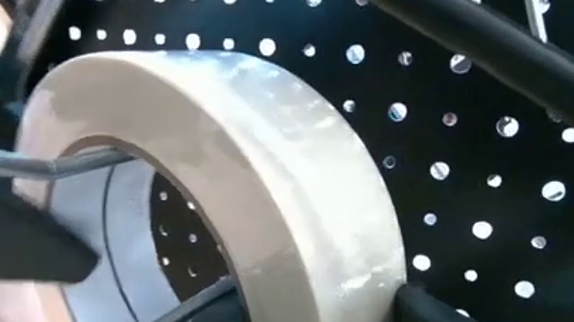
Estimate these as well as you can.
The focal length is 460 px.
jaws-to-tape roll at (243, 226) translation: left by 1.8 centimetres, then up by 2.4 centimetres, then back by 1.1 centimetres
